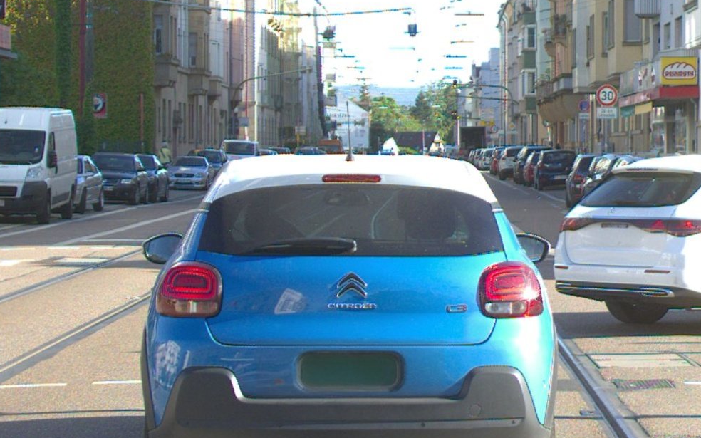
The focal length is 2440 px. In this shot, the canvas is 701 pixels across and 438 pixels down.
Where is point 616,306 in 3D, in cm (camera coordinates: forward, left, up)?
(2094, -229, -75)

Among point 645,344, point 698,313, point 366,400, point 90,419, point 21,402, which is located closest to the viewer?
point 366,400

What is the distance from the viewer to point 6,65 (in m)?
62.4

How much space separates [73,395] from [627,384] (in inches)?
142

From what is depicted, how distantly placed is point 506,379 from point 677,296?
9958 mm

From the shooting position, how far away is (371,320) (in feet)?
30.5

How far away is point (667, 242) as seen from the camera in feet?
63.7

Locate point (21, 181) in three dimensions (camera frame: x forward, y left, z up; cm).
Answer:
(5125, 684, 77)

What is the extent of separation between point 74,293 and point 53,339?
6.25m

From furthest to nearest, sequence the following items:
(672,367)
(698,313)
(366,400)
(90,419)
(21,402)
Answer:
1. (698,313)
2. (672,367)
3. (21,402)
4. (90,419)
5. (366,400)

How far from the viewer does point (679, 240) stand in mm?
19363

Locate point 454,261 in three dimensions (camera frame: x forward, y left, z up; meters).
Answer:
(9.59, -0.41, -0.16)

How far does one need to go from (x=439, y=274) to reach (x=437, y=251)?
4.0 inches

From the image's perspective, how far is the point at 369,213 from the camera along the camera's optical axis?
9.61 metres

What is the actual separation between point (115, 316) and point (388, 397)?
1355 cm

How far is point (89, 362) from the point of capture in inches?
687

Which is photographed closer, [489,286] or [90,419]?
[489,286]

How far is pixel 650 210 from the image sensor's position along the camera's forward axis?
19621 millimetres

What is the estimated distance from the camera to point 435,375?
9.22 m

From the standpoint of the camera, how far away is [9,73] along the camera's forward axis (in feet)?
205

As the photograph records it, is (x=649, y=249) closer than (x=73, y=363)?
No

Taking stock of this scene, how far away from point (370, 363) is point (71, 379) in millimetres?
7178

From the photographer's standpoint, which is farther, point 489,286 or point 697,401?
point 697,401
